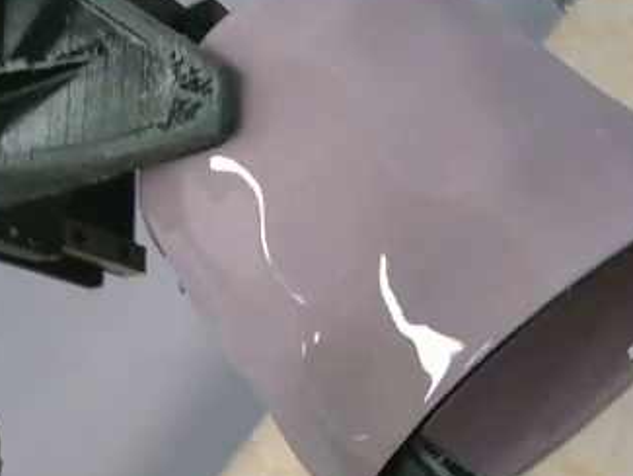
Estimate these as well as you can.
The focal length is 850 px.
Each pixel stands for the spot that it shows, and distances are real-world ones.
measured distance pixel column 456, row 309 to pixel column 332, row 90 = 4 cm
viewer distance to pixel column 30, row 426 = 63 cm
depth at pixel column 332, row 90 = 15 cm
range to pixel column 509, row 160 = 13 cm
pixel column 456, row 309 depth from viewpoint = 13 cm
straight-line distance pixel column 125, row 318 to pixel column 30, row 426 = 11 cm
